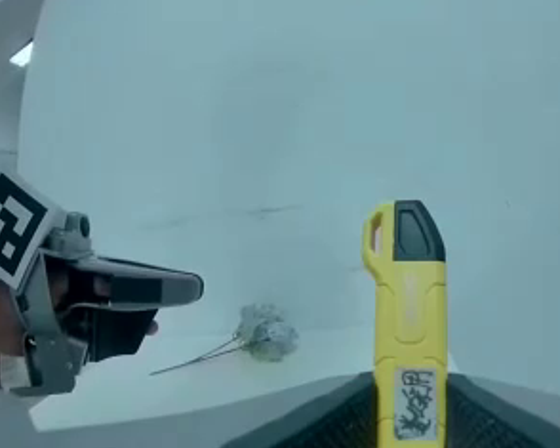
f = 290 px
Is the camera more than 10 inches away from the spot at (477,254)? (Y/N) Y
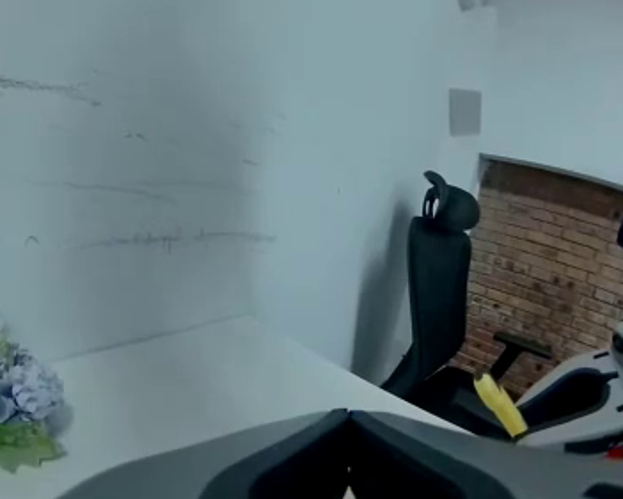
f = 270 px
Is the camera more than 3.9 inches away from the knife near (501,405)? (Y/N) Y
